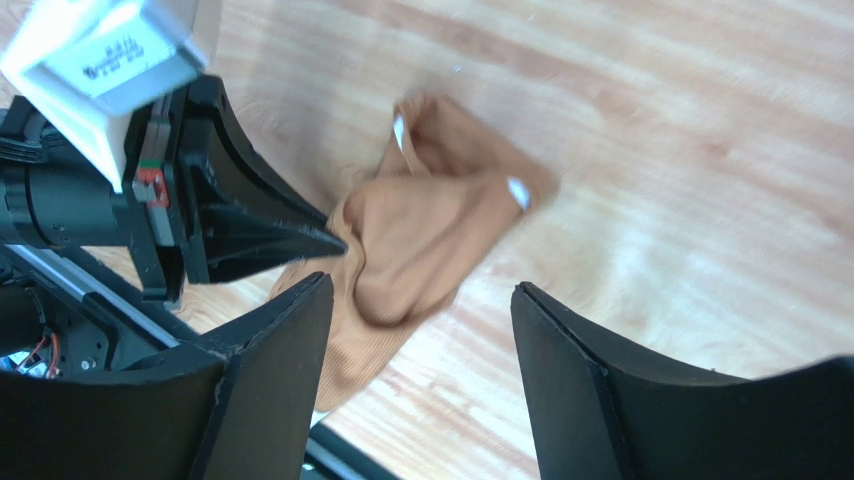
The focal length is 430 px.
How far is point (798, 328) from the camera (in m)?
0.193
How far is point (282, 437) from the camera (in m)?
0.102
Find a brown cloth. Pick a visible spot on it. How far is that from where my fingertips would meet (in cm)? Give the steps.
Where the fingertips would meet: at (419, 288), depth ~ 14.9 cm
Brown cloth: at (419, 221), depth ~ 23.3 cm
Ahead = object depth - fingertip depth = 23.3 - 14.9 = 8.4 cm
Right of the fingertips ~ -0.1 cm
Down from the fingertips ~ -2.7 cm
Distance = sqrt(ahead**2 + right**2 + down**2) = sqrt(8.4**2 + (-0.1)**2 + (-2.7)**2) = 8.8 cm
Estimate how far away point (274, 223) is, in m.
0.213
